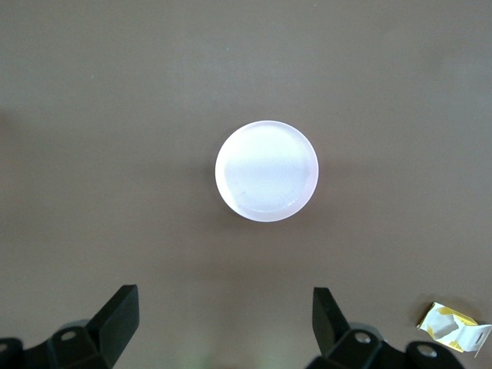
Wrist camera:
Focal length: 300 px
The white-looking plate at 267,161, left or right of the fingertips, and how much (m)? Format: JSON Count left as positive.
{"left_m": -0.049}
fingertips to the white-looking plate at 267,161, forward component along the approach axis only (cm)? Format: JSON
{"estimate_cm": 39.1}
